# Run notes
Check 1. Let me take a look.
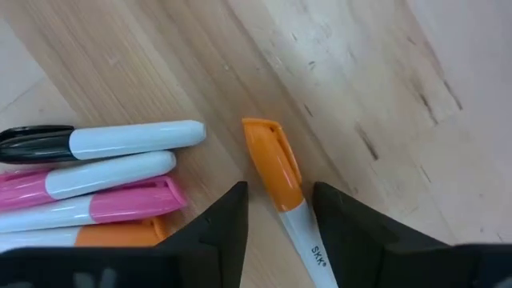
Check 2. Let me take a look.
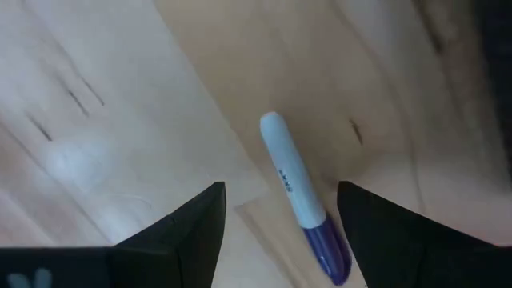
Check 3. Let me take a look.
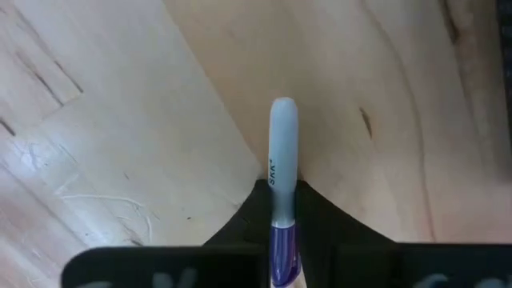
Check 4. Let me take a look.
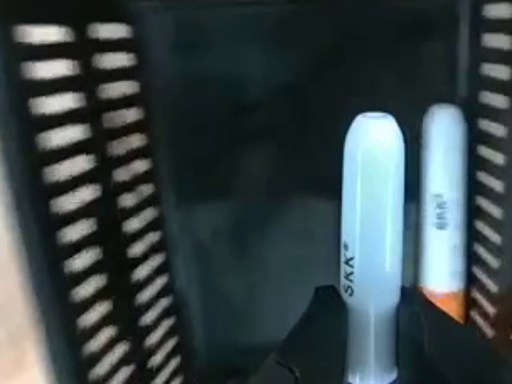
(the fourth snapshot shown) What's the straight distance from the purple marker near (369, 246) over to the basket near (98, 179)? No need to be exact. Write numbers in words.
Three inches.
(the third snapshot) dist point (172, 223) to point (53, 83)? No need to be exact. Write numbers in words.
Three inches.
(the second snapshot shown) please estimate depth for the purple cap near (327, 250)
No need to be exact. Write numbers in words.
Four inches.
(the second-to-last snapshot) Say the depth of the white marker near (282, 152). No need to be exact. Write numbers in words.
Four inches.
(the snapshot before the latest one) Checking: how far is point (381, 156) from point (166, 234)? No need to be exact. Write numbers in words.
Four inches.
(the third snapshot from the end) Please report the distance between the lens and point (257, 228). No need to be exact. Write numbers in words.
Five inches.
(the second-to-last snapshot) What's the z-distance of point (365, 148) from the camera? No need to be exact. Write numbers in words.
Four inches.
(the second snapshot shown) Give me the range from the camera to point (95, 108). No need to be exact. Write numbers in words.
Four inches.
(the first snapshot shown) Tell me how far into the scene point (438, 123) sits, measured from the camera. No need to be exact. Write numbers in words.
Four inches.
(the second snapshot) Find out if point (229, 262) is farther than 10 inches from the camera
No.
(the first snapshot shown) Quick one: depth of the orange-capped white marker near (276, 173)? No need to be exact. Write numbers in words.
Four inches.
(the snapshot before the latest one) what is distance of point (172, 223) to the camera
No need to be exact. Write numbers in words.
Five inches.
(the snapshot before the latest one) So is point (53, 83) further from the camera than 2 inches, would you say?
Yes.
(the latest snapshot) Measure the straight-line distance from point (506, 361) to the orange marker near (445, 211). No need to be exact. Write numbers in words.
Three inches.
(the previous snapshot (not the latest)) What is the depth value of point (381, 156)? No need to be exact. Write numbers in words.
Four inches.
